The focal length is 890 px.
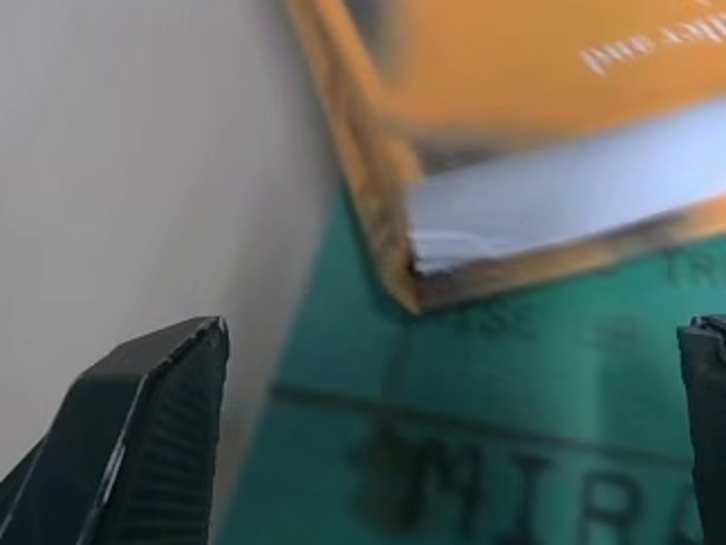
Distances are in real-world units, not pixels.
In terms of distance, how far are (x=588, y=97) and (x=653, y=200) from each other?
0.059 ft

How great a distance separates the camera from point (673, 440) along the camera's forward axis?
11.5 centimetres

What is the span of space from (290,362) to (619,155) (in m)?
0.05

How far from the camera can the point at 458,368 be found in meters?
0.12

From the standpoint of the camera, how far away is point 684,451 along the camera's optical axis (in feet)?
0.37

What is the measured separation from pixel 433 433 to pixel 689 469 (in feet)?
0.11

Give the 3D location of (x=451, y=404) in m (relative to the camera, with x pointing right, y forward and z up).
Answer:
(0.012, 0.120, -0.018)

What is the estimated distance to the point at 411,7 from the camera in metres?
0.13

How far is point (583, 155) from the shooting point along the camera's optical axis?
117 mm

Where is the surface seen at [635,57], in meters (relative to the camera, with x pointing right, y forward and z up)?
(0.038, 0.123, 0.030)

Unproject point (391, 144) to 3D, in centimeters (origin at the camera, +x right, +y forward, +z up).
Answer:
(0.4, 11.8, 1.7)

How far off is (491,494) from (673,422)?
0.086 ft

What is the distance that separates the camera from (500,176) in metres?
0.12

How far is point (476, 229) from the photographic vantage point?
0.12 meters

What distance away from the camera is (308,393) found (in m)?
0.12

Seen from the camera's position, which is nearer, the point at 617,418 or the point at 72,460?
the point at 72,460

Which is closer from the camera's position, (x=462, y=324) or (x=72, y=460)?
(x=72, y=460)

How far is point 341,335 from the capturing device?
0.13 meters

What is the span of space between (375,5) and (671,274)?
6.0 cm

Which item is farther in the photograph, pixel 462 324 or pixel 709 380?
pixel 462 324
